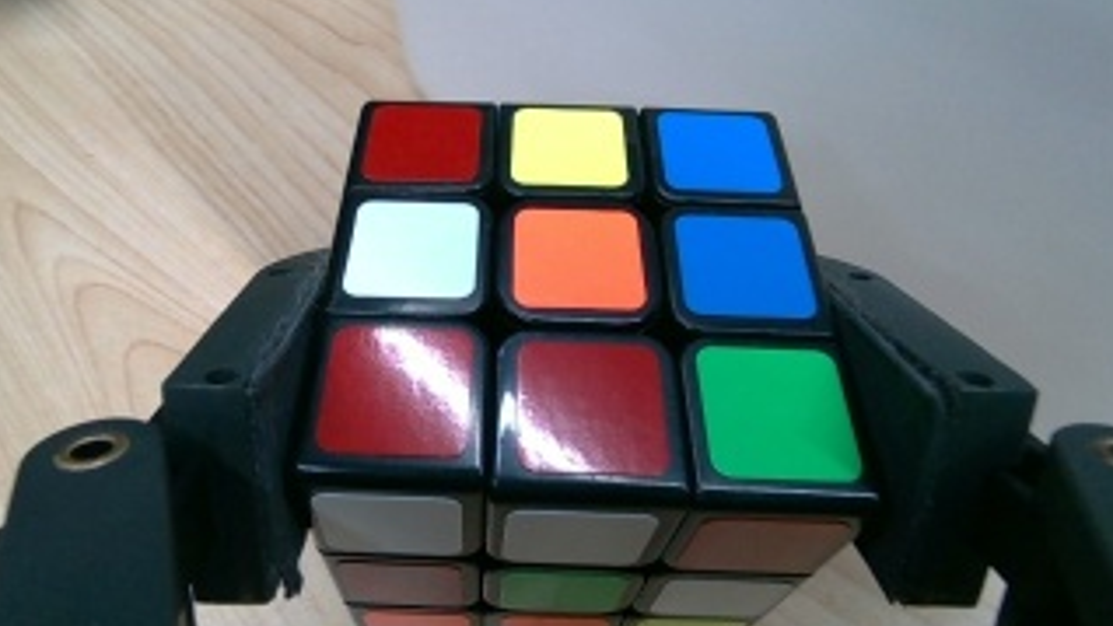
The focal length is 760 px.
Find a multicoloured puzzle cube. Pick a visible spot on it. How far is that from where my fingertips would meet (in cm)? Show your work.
Where the fingertips would meet: at (559, 323), depth ≈ 11.2 cm
Multicoloured puzzle cube: at (586, 480), depth ≈ 7.4 cm
Forward = object depth - fingertip depth = 7.4 - 11.2 = -3.8 cm
Right of the fingertips ≈ 0.0 cm
Down from the fingertips ≈ 1.3 cm
Straight-line distance = sqrt(forward^2 + right^2 + down^2) = sqrt((-3.8)^2 + 0.0^2 + 1.3^2) = 4.0 cm
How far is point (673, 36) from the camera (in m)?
0.147
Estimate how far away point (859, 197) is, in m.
0.138
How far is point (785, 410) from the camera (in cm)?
7.9
